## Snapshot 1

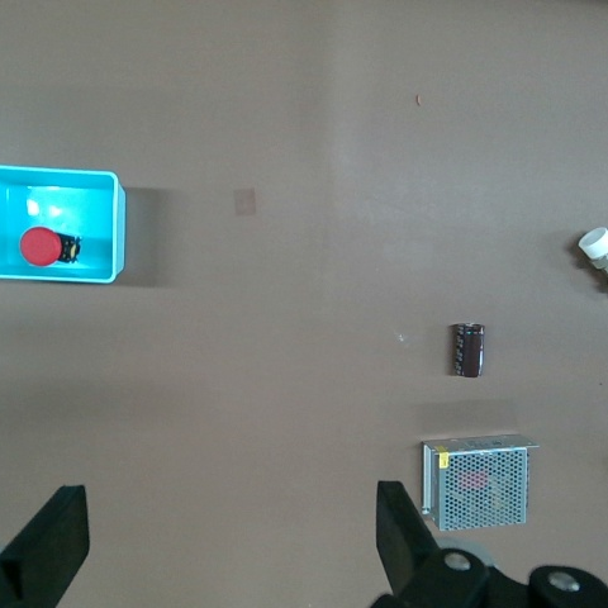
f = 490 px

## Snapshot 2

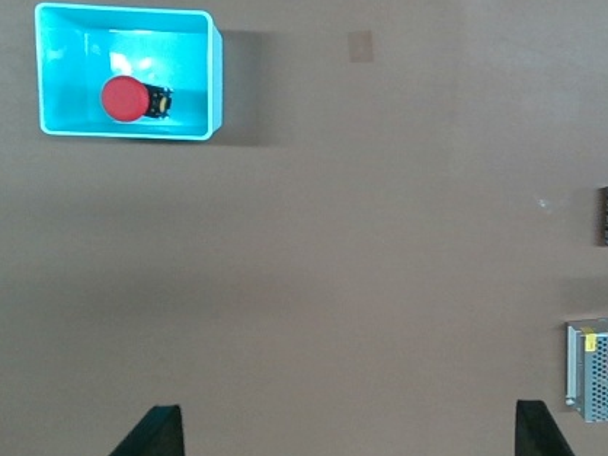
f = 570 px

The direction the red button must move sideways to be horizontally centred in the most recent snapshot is right.
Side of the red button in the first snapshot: left.
